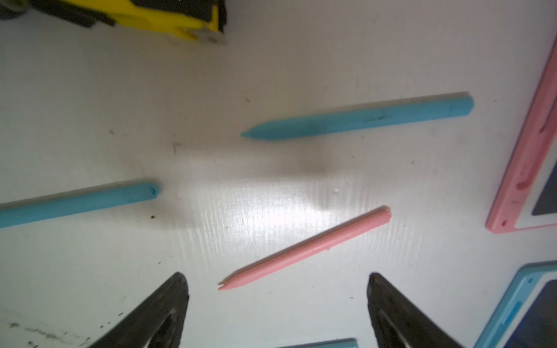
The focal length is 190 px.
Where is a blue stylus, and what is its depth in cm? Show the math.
Position in the image: (279, 129)
Endpoints: (241, 134), (474, 105)
Apparent size = √((474 − 241)² + (134 − 105)²) = 235 px
Actual size ≈ 12.1 cm
Distance = focal length × actual size / apparent size = 190 × 12.1 / 235 = 9.8 cm
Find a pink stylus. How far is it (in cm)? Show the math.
Position in the image: (376, 218)
Endpoints: (220, 287), (390, 212)
Apparent size = √((390 − 220)² + (287 − 212)²) = 186 px
Actual size ≈ 12.2 cm
Distance = focal length × actual size / apparent size = 190 × 12.2 / 186 = 12.5 cm
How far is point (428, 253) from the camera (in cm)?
14.3
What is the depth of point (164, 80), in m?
0.086
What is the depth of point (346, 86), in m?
0.094
